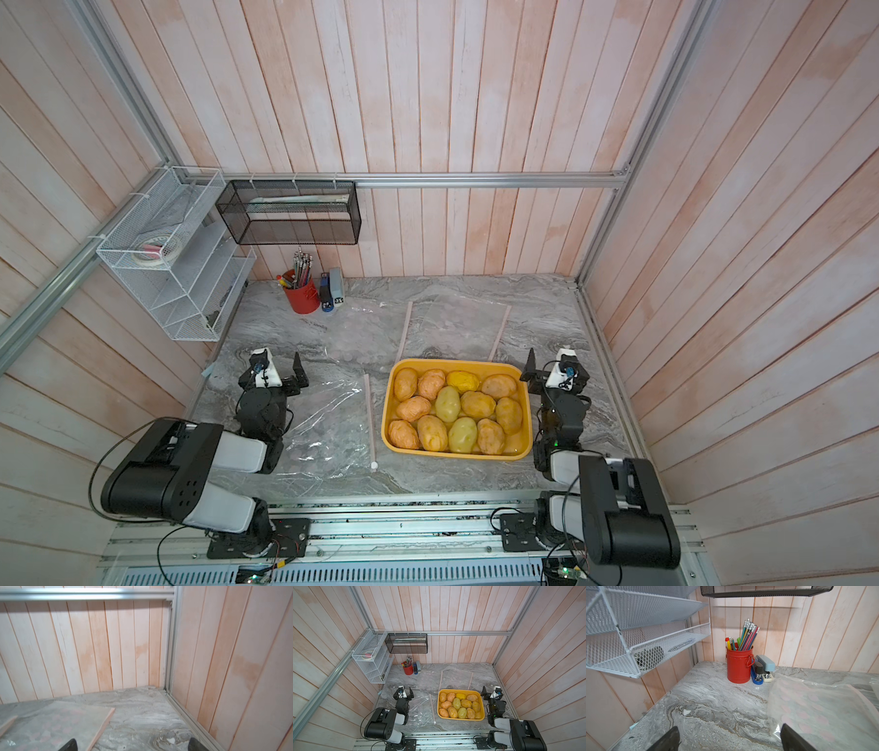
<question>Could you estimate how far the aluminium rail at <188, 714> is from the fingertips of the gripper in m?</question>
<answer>0.398 meters.</answer>
